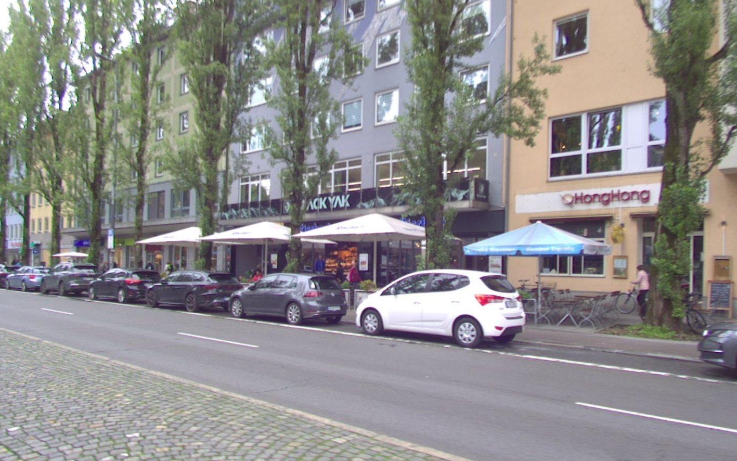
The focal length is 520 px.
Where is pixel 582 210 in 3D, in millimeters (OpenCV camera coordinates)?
(8111, -707, 20028)

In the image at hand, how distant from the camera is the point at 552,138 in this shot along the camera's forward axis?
21.3 metres

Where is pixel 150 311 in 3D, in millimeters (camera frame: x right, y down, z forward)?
(-7417, 2687, 17317)

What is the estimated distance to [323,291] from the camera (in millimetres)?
14168

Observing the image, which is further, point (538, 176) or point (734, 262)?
point (538, 176)

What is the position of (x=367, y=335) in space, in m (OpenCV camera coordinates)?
(-0.02, 2.40, 12.08)

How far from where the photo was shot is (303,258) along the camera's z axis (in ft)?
73.3

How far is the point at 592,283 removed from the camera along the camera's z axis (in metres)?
19.6

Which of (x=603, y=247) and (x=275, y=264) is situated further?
(x=275, y=264)

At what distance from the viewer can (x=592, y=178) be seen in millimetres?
19887

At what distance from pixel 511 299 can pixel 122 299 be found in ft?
53.8

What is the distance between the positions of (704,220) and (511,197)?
365 inches

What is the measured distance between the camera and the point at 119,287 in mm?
21052

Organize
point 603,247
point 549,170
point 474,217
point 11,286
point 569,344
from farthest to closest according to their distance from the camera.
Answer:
1. point 11,286
2. point 474,217
3. point 549,170
4. point 603,247
5. point 569,344

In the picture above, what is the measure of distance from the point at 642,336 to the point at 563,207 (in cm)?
883

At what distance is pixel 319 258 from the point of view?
96.5 ft

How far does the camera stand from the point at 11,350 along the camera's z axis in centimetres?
766

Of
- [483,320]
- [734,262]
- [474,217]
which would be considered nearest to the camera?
[483,320]

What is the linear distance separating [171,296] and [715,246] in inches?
726

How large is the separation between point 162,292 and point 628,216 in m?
17.1

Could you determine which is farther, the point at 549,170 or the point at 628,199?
the point at 549,170

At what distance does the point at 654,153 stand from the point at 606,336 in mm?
9541

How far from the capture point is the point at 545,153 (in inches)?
832
